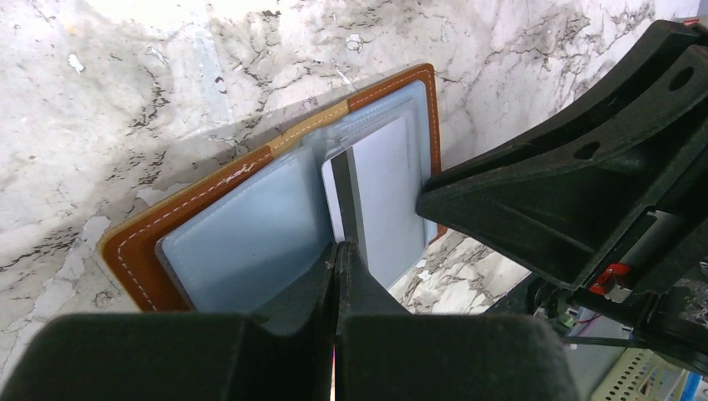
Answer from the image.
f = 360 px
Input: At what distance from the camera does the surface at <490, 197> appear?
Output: 17 cm
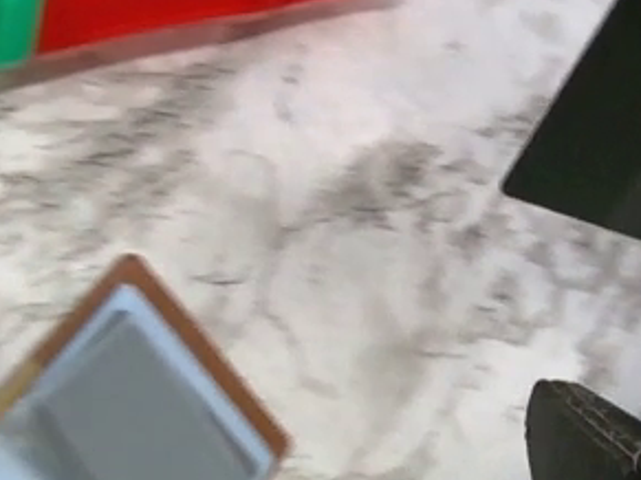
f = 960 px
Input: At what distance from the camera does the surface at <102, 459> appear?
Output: 31 cm
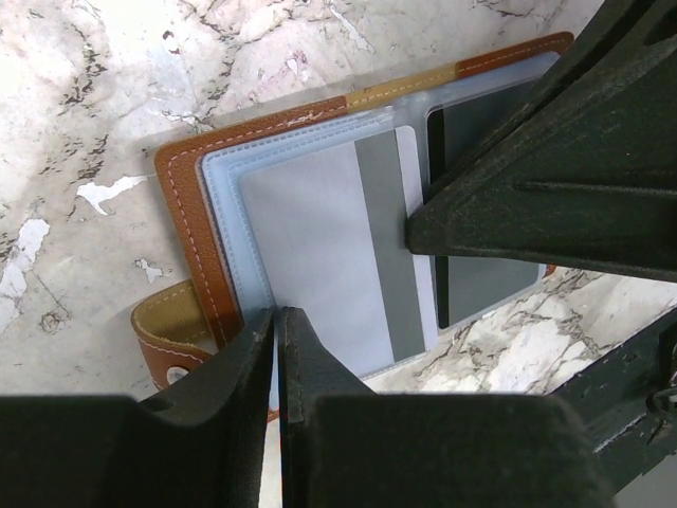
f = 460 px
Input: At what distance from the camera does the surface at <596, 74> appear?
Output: 12 cm
